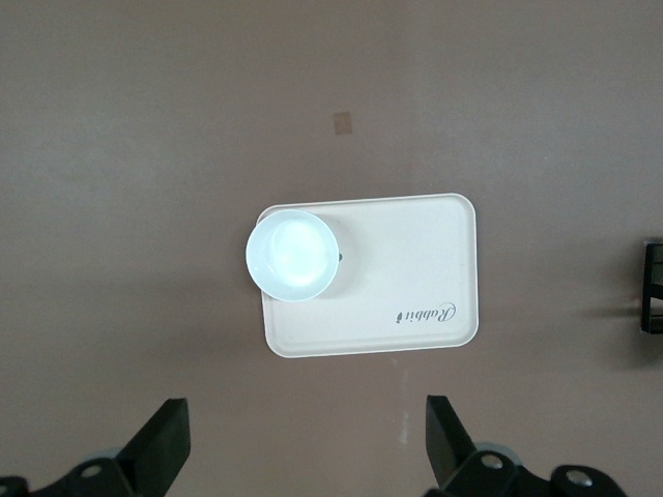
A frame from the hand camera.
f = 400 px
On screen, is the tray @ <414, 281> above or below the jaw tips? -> above
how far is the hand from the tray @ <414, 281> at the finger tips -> 428 millimeters
